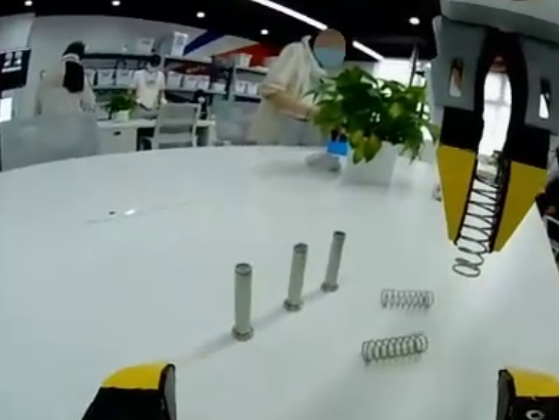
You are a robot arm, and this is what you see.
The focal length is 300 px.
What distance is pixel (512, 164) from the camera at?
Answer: 11.0 cm
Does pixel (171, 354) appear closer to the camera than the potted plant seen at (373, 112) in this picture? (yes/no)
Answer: Yes
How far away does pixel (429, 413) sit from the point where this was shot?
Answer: 14.3 cm
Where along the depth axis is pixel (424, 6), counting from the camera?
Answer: 349.1 cm
